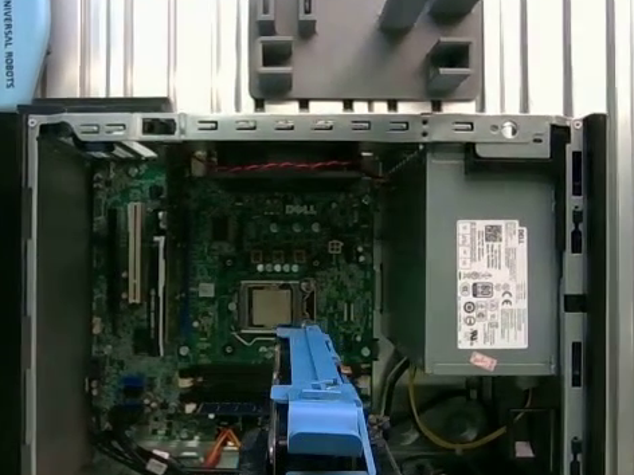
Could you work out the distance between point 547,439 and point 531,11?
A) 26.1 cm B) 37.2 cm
B)

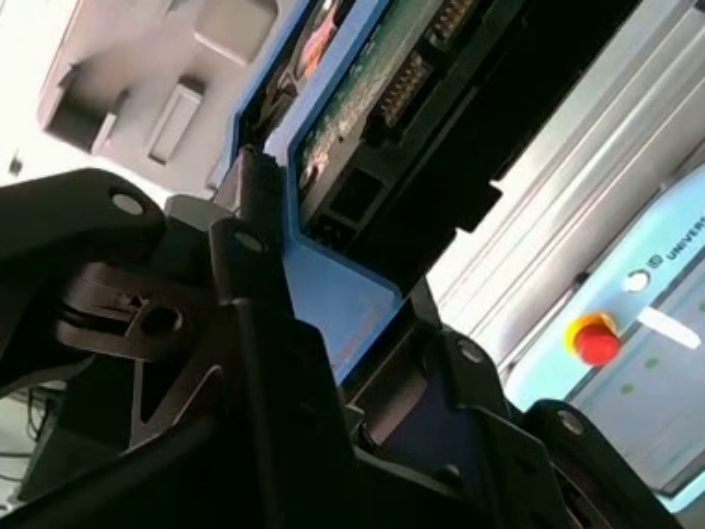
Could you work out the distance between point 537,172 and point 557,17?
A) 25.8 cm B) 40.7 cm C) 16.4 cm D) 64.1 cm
B)

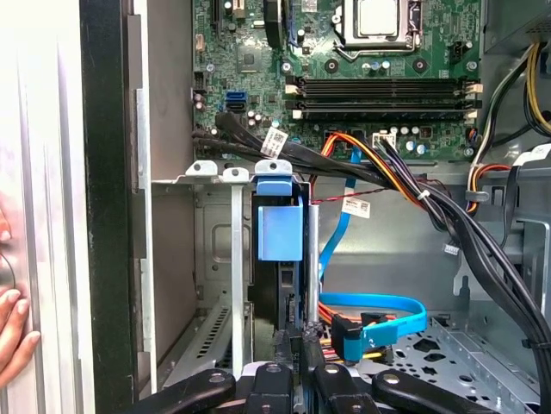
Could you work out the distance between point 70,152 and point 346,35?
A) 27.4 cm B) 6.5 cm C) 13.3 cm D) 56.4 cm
A)

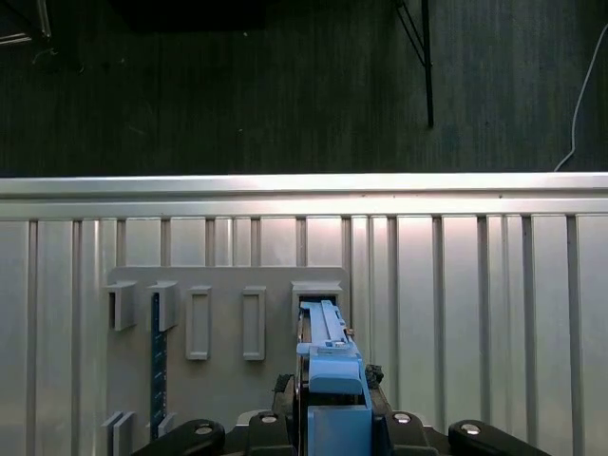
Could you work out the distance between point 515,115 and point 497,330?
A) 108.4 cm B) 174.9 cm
A)

